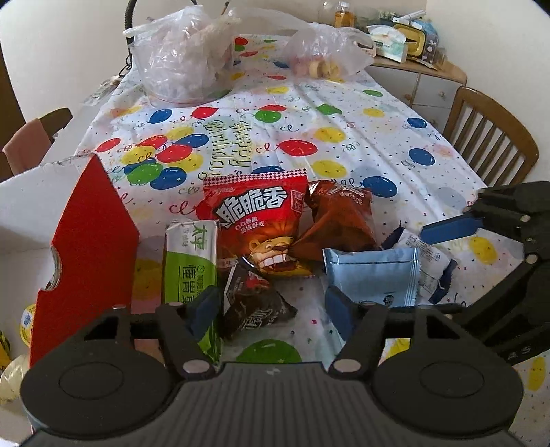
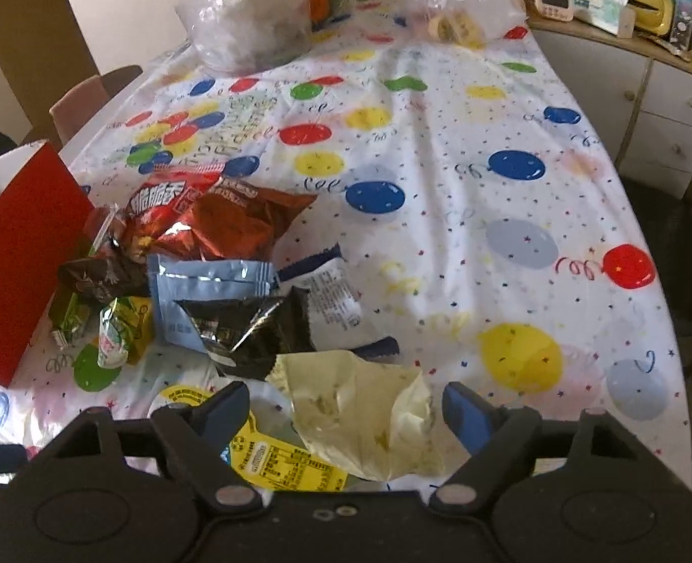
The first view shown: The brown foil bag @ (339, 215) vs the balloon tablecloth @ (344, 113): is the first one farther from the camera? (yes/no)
No.
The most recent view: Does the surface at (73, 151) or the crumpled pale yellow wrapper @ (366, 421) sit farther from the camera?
The surface at (73, 151), it's more distant.
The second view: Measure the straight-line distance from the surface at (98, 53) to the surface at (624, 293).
That's roughly 144.1 centimeters.
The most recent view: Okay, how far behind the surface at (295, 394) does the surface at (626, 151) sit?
The surface at (626, 151) is farther by 50.6 centimeters.
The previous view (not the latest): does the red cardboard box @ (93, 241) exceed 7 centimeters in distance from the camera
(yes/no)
Yes.
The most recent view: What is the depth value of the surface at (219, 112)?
40.4 centimeters, roughly.
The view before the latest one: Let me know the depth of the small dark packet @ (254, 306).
The small dark packet @ (254, 306) sits about 16.9 centimeters away.
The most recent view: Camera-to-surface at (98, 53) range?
I'd estimate 87.5 centimeters.
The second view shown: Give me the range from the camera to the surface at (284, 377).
Depth: 12.3 centimeters.
